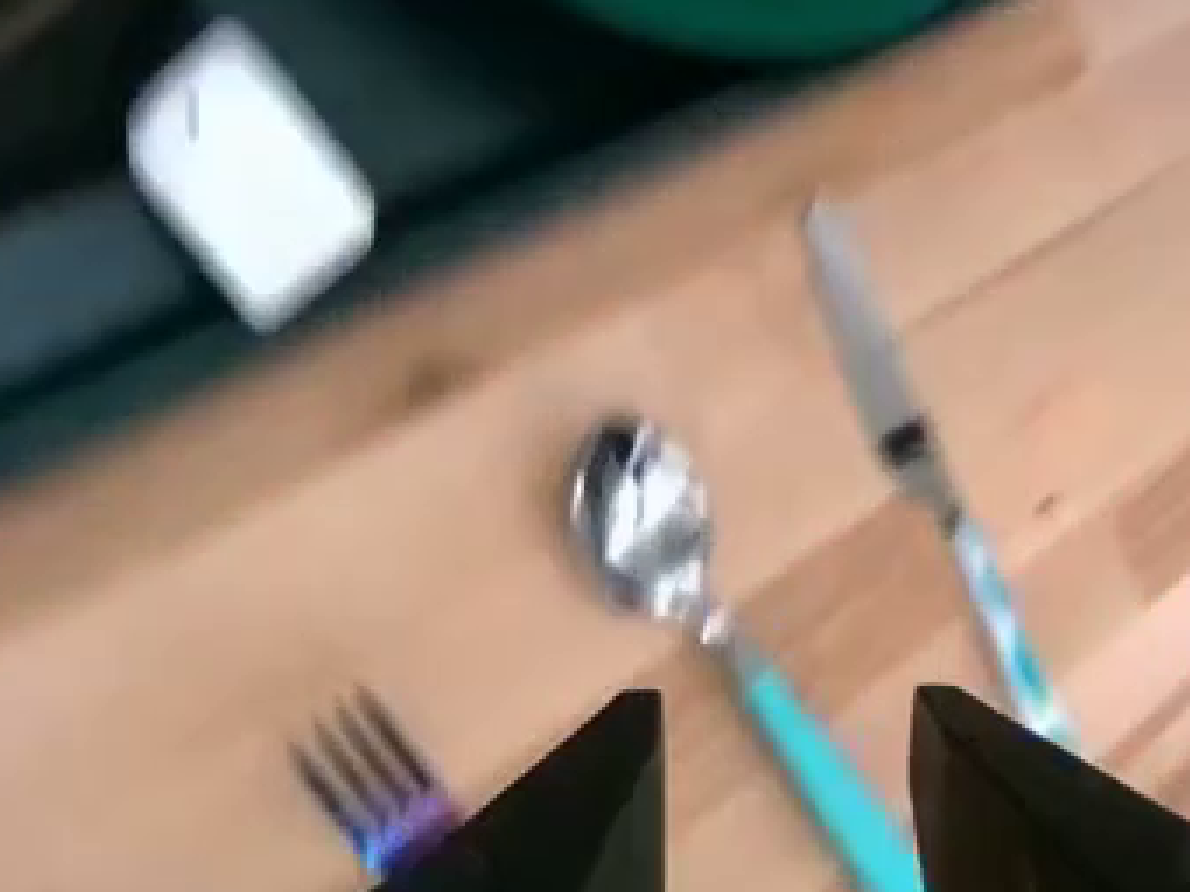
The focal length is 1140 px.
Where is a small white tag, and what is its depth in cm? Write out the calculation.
Position in the image: (253, 173)
Opposite edges: (178, 232), (317, 120)
Span in pixels = √((317 - 178)² + (232 - 120)²) = 179 px
True span ≈ 3.8 cm
Distance from the camera = focal length × true span / span in pixels = 1140 × 3.8 / 179 = 24.2 cm
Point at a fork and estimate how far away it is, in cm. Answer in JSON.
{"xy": [372, 774], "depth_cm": 28.0}
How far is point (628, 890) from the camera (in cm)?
7.4
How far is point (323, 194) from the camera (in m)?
0.246
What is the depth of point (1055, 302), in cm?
39.1
